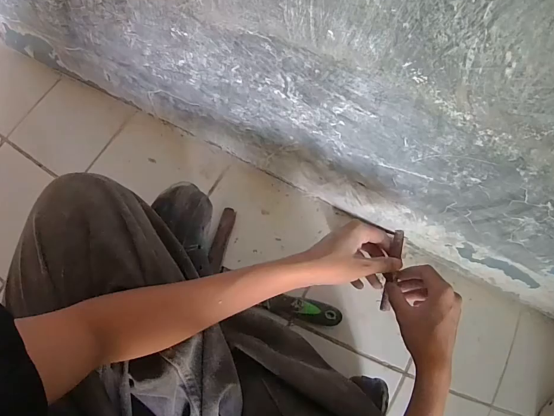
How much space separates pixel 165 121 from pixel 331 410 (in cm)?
52.3

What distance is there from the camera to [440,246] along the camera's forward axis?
551mm

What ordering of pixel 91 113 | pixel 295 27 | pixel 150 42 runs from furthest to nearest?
pixel 91 113
pixel 150 42
pixel 295 27

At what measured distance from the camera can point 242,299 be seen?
0.33 m

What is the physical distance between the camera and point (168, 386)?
321 millimetres

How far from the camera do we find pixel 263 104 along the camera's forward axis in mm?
449

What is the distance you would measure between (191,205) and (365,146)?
0.22m

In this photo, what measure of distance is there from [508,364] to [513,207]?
1.141 feet

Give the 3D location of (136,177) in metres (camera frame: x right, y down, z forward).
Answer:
(-0.230, -0.049, 0.572)

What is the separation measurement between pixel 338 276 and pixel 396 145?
0.16 meters

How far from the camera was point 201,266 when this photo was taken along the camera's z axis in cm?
45.9

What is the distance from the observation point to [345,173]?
0.50 meters

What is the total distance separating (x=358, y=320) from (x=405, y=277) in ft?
0.53

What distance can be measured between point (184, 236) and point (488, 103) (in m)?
0.36

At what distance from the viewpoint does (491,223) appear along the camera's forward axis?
0.44 metres

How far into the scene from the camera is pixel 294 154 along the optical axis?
516mm

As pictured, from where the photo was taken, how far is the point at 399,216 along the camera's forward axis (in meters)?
0.53

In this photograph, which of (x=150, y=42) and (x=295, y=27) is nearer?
(x=295, y=27)

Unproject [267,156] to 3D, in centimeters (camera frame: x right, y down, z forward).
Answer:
(-1.5, -7.9, 56.7)

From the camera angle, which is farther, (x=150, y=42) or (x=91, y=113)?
(x=91, y=113)

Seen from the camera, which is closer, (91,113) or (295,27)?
(295,27)

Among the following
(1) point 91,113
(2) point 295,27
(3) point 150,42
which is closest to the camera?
(2) point 295,27

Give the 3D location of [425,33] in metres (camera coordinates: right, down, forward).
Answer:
(0.126, -0.135, 0.259)
